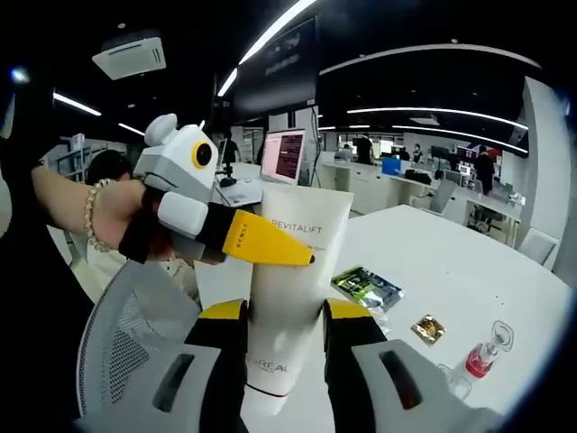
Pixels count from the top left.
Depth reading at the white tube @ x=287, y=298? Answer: The white tube @ x=287, y=298 lies at roughly 10.4 centimetres from the camera.
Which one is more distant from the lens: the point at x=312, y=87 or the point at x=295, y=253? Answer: Checking the point at x=312, y=87 against the point at x=295, y=253, the farther from the camera turns out to be the point at x=312, y=87.
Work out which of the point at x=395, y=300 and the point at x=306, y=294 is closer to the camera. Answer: Of the point at x=306, y=294 and the point at x=395, y=300, the one nearer the lens is the point at x=306, y=294.
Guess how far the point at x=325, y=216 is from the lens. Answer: In this image, the depth of the point at x=325, y=216 is roughly 10.6 centimetres.
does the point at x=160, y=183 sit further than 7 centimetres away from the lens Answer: Yes.
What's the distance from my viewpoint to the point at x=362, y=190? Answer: The point at x=362, y=190 is at a depth of 279.5 centimetres.
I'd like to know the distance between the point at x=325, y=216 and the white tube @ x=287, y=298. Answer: A string stretched from the point at x=325, y=216 to the white tube @ x=287, y=298 would measure 5.2 centimetres.
